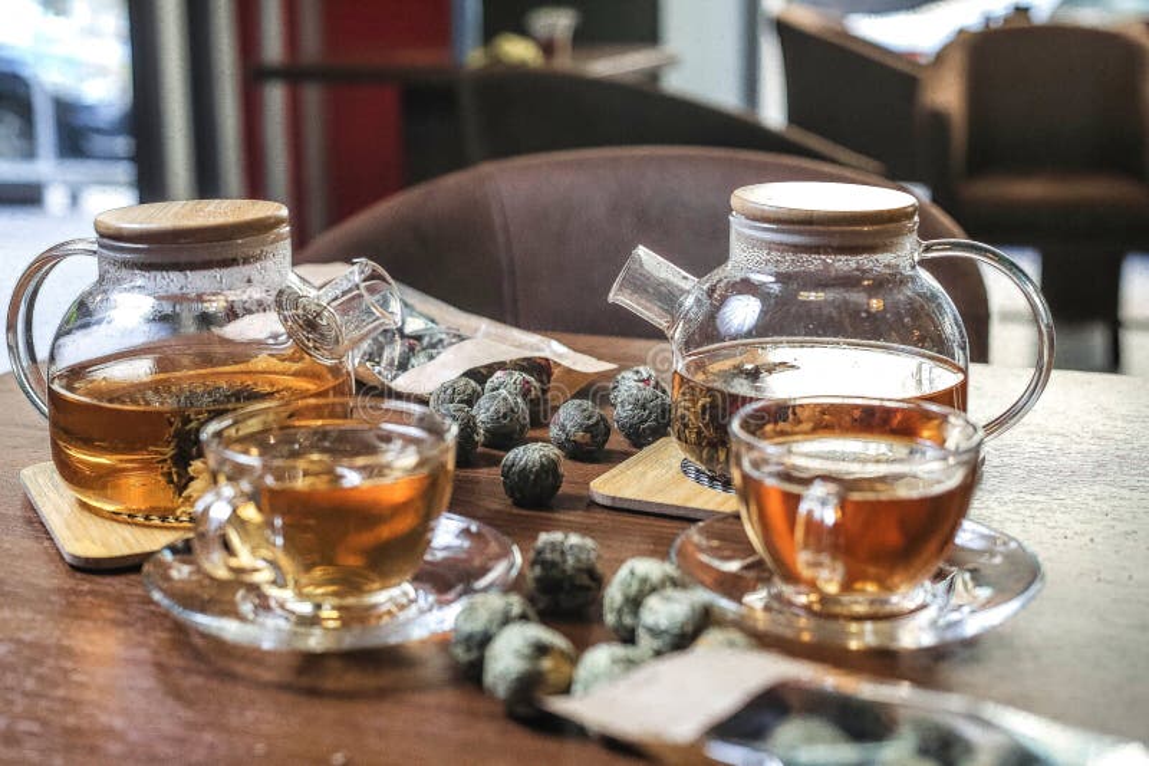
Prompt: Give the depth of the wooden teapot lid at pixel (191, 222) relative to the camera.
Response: The depth is 90.4 cm.

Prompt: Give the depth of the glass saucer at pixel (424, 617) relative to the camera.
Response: The depth is 80.2 cm.

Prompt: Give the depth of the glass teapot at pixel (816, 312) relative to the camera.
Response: The depth is 95.8 cm.

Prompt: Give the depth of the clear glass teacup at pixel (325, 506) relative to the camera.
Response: The depth is 78.8 cm.

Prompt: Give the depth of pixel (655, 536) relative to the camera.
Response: The depth is 90.8 cm.

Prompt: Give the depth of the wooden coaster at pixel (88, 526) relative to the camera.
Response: The depth is 90.4 cm.

